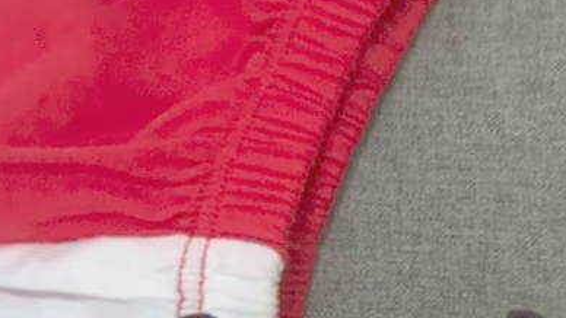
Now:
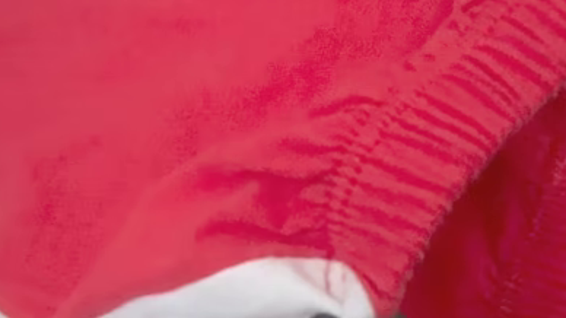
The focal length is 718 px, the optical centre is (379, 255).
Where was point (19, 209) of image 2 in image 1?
out of view
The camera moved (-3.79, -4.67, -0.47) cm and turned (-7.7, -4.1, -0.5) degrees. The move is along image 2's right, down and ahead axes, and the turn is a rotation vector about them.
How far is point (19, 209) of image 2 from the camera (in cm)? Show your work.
In image 1: out of view, so can't triangulate
Estimated depth ≈ 17.0 cm
